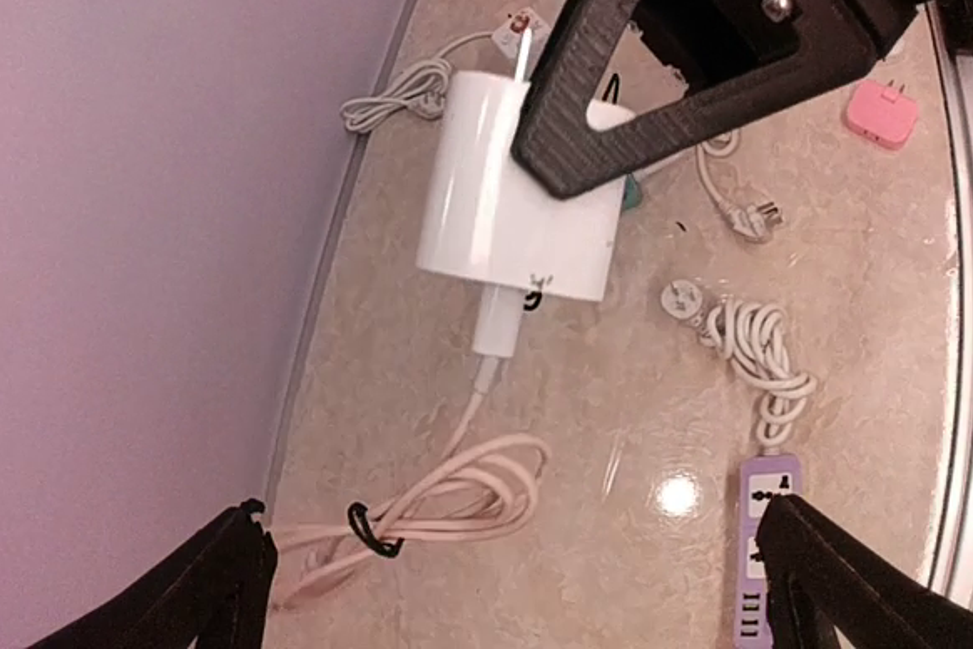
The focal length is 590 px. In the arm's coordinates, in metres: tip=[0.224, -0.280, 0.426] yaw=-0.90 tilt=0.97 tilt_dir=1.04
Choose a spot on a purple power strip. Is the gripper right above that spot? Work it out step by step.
Purple power strip: pixel (766, 477)
Going straight down, the gripper lands at: (744, 492)
Gap right in the image ≈ 0.019 m
Gap up in the image ≈ 0.009 m
Image right, in the arm's axes = (cos(yaw), sin(yaw)) = (cos(-0.90), sin(-0.90)) = (0.622, -0.783)
Image up, in the arm's axes = (-sin(yaw), cos(yaw)) = (0.783, 0.622)
Move = gap right × image right + gap up × image up = 0.019 × (0.622, -0.783) + 0.009 × (0.783, 0.622) = (0.019, -0.009) m
Target = tip + move = (0.224, -0.280) + (0.019, -0.009) = (0.243, -0.289) m
Distance to move = √(0.019² + (-0.009)²) = 0.021 m
Lined up (within 0.02 m)? 0.021 ≥ 0.02, so no
